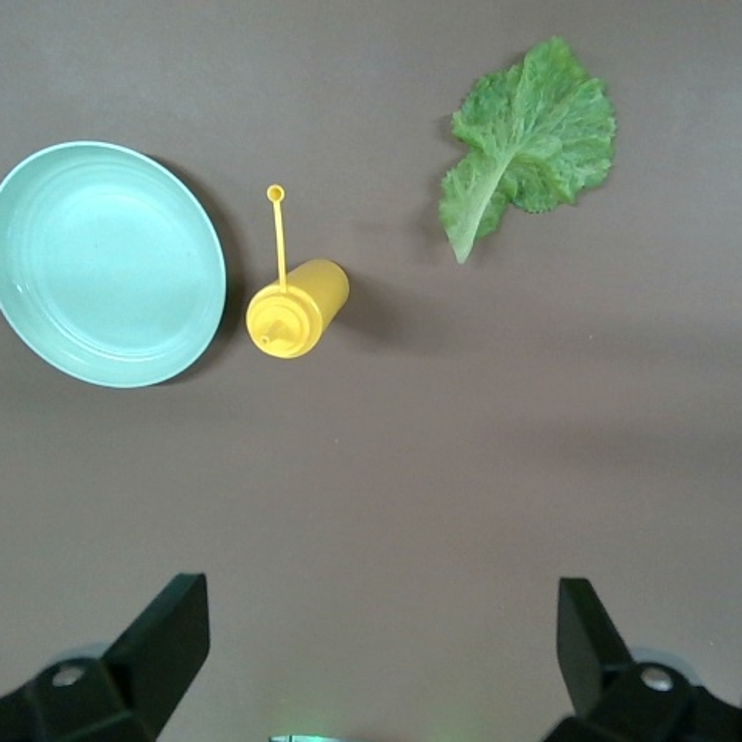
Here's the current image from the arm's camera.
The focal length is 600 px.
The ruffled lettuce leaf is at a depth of 44.8 cm.
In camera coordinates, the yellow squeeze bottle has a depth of 36.3 cm.
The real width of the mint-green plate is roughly 20.1 cm.
